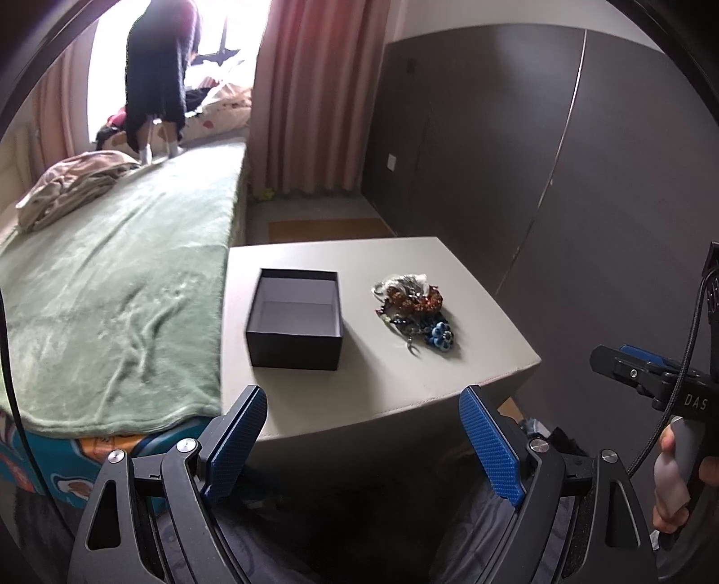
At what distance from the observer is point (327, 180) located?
173.4 centimetres

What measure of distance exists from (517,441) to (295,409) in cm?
24.1

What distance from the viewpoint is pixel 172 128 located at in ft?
3.266

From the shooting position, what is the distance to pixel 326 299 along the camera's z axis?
391 millimetres

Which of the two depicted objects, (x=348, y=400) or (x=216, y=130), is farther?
(x=216, y=130)

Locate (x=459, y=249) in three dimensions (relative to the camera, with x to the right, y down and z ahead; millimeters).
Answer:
(394, -249, 1037)

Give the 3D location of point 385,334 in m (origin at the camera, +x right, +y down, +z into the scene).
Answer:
(0.033, 0.031, 0.374)

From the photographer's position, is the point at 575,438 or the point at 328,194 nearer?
the point at 575,438

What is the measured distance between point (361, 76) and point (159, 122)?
1.273m

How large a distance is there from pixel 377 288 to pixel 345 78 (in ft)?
5.228

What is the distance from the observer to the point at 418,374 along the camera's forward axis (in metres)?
0.329

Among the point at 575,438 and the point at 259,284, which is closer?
the point at 259,284

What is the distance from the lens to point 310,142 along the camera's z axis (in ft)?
4.863

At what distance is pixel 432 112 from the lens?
1.009 metres

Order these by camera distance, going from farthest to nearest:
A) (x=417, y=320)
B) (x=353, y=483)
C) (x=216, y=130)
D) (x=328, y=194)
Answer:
1. (x=328, y=194)
2. (x=216, y=130)
3. (x=353, y=483)
4. (x=417, y=320)

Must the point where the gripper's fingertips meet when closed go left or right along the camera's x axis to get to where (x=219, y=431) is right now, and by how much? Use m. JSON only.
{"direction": "left", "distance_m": 0.047}

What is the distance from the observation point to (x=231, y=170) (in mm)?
866

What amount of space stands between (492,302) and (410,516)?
535 mm

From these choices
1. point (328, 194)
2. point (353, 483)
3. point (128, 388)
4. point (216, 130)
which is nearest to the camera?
point (128, 388)

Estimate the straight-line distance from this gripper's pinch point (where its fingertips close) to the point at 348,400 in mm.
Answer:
173

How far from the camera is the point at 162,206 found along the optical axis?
59.5 cm

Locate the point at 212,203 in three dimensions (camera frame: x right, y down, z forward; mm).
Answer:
(-399, -291, 627)

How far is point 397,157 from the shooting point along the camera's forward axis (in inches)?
53.99

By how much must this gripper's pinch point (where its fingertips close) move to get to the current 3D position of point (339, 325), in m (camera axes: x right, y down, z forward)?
(-0.023, -0.020, 0.169)

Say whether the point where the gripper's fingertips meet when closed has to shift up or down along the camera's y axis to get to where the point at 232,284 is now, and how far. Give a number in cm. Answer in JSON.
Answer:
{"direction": "up", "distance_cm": 7.8}

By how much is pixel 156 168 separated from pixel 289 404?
4.496 ft

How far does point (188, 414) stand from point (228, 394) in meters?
0.053
